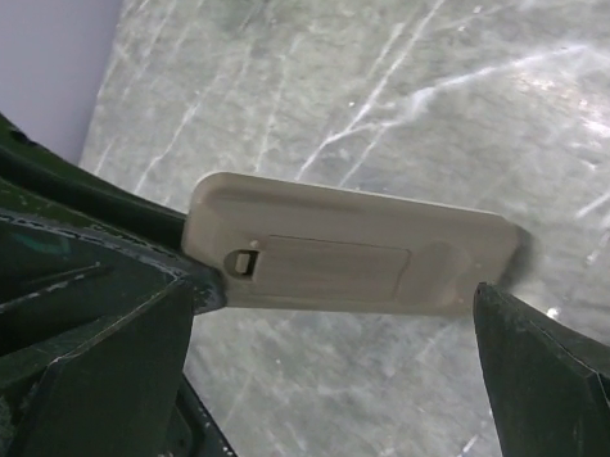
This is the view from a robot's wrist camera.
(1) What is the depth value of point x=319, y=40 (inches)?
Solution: 12.3
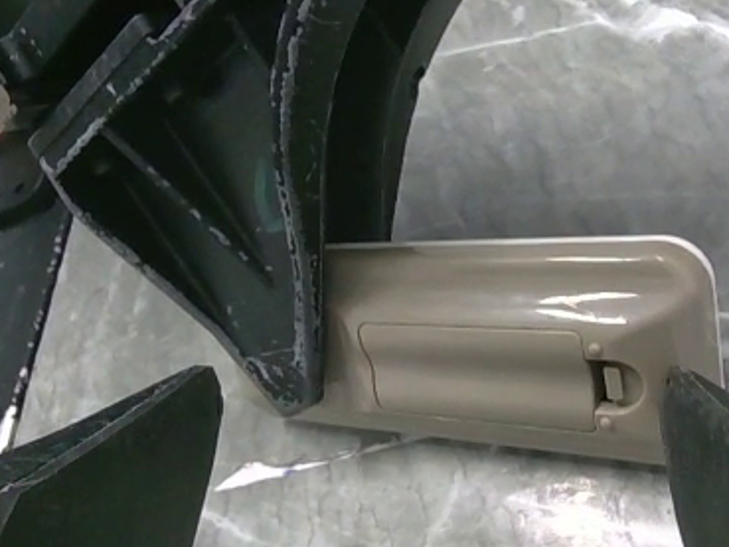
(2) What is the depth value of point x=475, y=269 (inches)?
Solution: 6.6
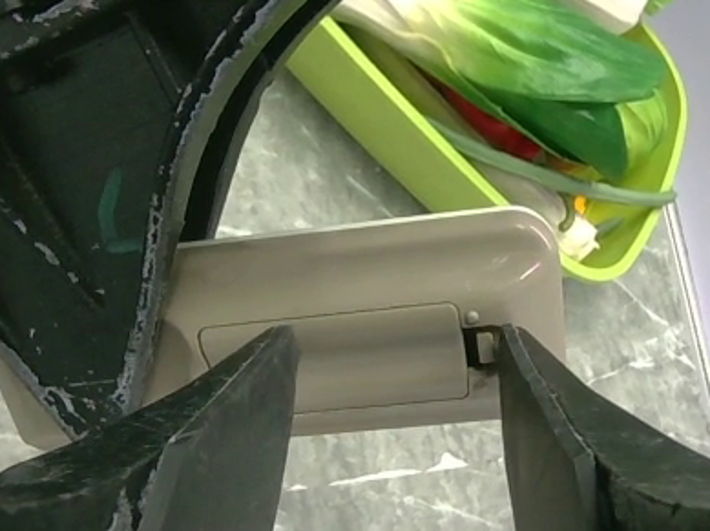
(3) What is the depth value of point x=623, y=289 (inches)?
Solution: 23.4
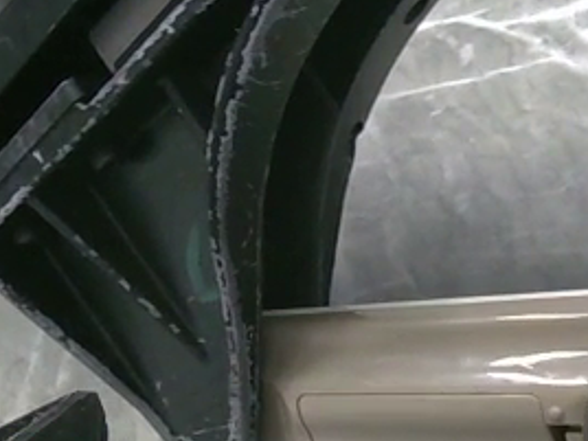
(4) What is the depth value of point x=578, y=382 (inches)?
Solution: 5.9
